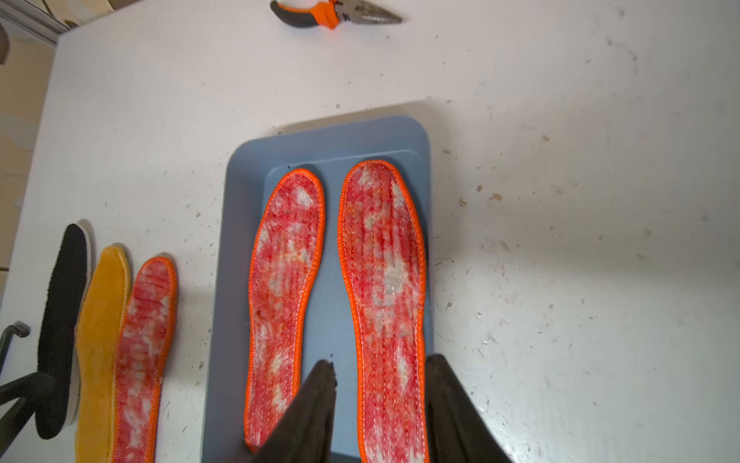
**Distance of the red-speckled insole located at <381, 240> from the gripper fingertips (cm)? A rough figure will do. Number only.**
13

